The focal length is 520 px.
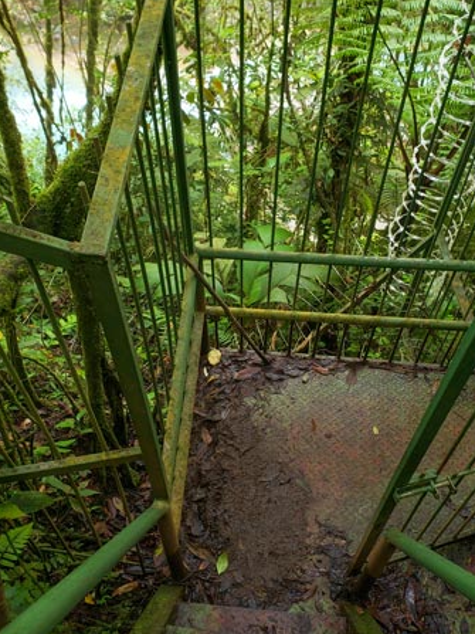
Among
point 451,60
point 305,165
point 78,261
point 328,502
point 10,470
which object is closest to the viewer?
point 78,261

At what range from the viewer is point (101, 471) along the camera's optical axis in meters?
3.05

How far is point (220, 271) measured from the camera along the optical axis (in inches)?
169

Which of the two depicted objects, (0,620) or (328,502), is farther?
(328,502)

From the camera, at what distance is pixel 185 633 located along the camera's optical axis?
226cm

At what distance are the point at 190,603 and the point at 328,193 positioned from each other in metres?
3.32

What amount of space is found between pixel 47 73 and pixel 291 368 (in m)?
4.87

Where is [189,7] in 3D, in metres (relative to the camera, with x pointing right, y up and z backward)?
(-0.58, 3.76, -6.40)

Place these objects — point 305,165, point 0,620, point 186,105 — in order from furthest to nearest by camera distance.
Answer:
1. point 186,105
2. point 305,165
3. point 0,620

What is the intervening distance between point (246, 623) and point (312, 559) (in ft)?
1.57

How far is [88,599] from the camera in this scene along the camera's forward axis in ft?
8.32

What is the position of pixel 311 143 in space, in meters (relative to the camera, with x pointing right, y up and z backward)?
(0.70, 1.62, -4.86)

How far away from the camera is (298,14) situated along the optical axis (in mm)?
3804

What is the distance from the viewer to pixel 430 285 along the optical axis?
356cm

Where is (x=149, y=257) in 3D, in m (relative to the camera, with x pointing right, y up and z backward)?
(-0.84, 0.58, -5.10)

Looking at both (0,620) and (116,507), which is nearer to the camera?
(0,620)

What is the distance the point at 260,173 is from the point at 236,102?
113 cm

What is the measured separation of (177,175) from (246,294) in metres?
1.48

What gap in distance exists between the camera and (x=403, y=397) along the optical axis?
3193mm

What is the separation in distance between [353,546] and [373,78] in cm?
308

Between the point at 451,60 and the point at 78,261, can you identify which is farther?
the point at 451,60

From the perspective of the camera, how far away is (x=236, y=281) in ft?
14.8

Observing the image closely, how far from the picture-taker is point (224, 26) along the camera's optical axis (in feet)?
19.2
